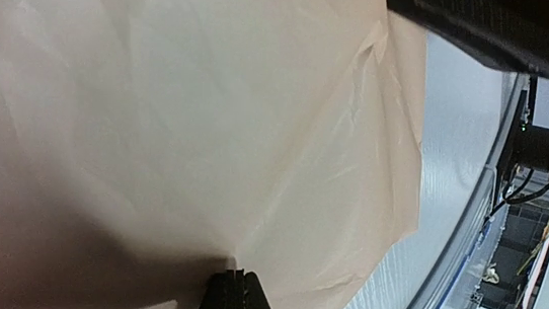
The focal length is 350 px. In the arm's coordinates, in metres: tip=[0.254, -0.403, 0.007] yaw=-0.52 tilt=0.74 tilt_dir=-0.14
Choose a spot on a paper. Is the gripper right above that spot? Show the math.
Paper: at (172, 85)
Where the gripper would land: (233, 279)
Gap right in the picture ≈ -0.016 m
Gap up in the picture ≈ 0.061 m
Picture right, in the arm's axes = (cos(yaw), sin(yaw)) = (cos(-0.52), sin(-0.52)) = (0.868, -0.497)
Picture up, in the arm's axes = (-sin(yaw), cos(yaw)) = (0.497, 0.868)
Move = gap right × picture right + gap up × picture up = -0.016 × (0.868, -0.497) + 0.061 × (0.497, 0.868) = (0.016, 0.061) m
New position = tip + move = (0.254, -0.403) + (0.016, 0.061) = (0.270, -0.342) m
Length of the move = √(0.016² + 0.061²) = 0.063 m
Lined up (within 0.02 m)? 0.063 ≥ 0.02, so no
